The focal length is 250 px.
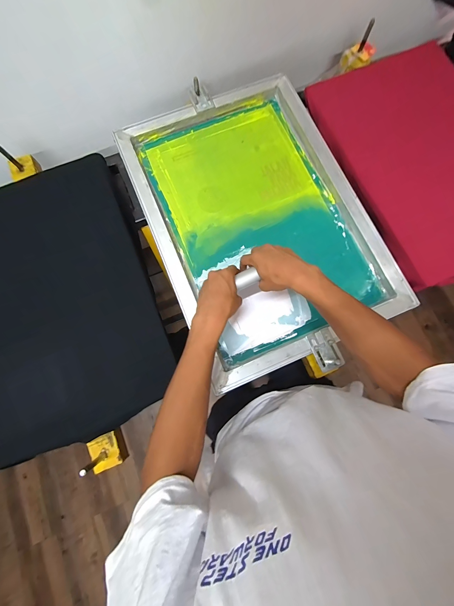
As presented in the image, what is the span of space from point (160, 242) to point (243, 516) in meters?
0.49

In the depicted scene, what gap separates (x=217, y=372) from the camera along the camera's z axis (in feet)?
1.64

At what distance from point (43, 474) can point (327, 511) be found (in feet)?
5.14

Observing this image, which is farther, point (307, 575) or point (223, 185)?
point (223, 185)

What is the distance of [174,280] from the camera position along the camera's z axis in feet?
1.77

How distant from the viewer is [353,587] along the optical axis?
0.499 ft

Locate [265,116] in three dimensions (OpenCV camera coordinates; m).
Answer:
(0.100, -0.484, 0.648)

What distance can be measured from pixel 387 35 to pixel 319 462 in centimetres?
125.5

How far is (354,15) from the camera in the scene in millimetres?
767

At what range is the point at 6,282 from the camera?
1.791 feet

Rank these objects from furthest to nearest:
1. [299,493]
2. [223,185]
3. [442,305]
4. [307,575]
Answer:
[442,305]
[223,185]
[299,493]
[307,575]

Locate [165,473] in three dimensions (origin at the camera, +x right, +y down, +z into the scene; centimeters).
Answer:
(-7.0, 19.6, 28.6)

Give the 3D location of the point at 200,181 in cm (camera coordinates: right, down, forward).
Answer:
(-6.7, -30.0, 61.6)

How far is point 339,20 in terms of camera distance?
78.2 centimetres

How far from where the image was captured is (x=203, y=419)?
0.34 m

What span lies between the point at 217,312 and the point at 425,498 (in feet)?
0.93

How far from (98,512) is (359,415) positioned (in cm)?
149.6

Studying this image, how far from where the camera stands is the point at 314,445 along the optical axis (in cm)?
28.6

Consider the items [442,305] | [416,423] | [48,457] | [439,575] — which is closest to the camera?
[439,575]

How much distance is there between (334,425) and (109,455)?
0.46 meters

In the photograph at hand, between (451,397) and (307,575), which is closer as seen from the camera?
(307,575)

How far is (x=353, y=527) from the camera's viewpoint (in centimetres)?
18.6
